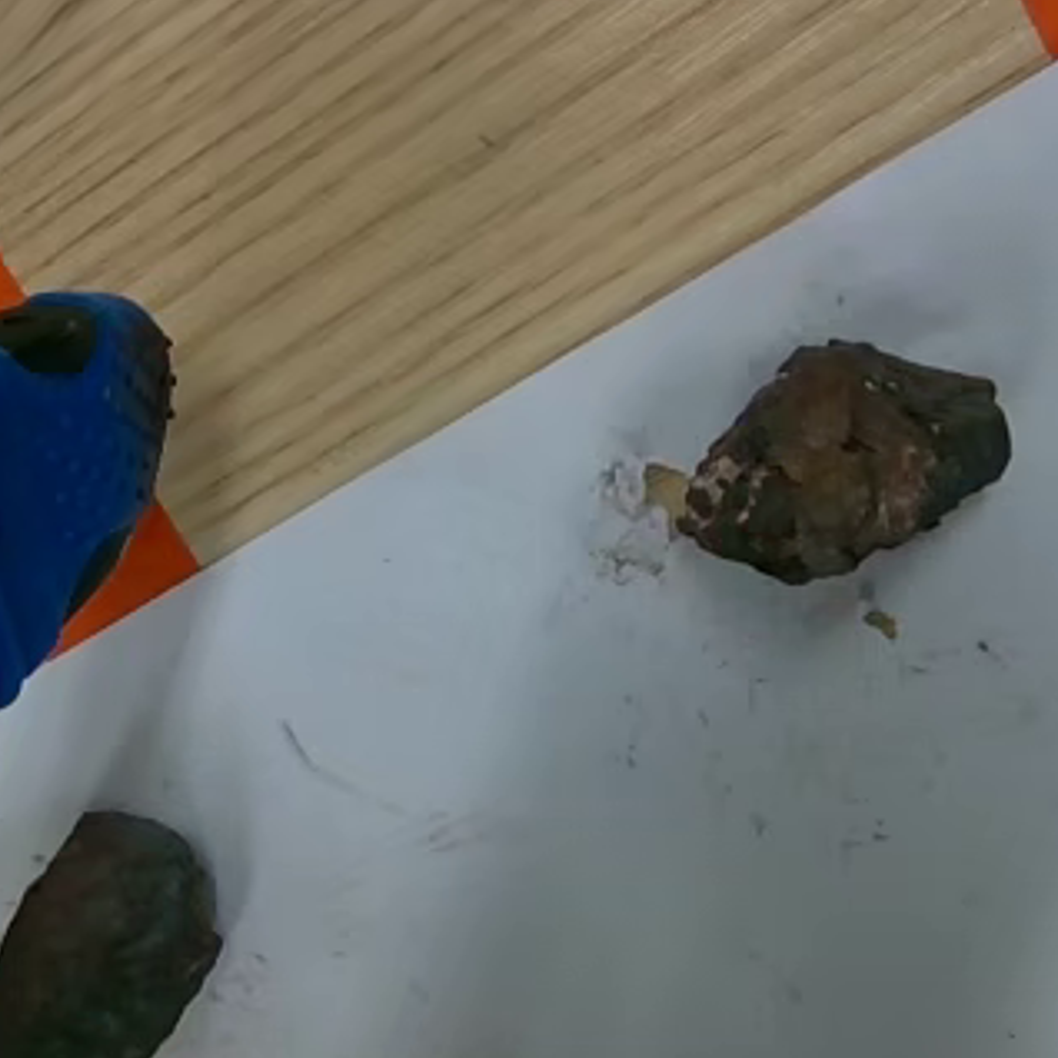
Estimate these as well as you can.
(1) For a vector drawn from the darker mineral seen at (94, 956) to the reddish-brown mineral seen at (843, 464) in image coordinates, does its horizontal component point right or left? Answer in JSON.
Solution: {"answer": "right"}
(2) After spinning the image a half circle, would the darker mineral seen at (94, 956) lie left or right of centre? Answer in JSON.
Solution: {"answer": "right"}
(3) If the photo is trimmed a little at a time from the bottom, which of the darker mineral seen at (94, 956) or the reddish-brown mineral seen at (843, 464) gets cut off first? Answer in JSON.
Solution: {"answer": "the darker mineral"}
